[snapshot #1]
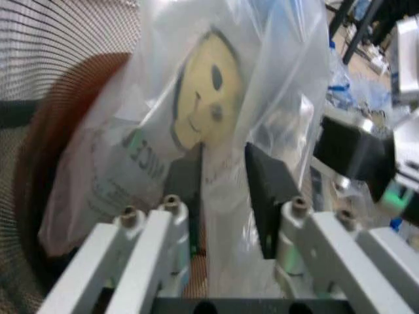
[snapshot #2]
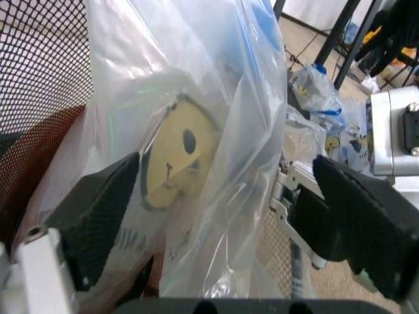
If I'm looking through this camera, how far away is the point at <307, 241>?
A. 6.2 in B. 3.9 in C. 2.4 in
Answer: A
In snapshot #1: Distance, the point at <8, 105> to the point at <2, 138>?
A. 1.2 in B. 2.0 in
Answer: B
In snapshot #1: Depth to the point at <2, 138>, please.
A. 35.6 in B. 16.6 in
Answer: B
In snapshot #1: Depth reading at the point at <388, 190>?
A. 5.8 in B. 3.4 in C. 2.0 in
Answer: A
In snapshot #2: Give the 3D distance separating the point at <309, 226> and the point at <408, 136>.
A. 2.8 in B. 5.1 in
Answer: A
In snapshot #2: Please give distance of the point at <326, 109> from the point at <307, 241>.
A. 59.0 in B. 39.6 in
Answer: B
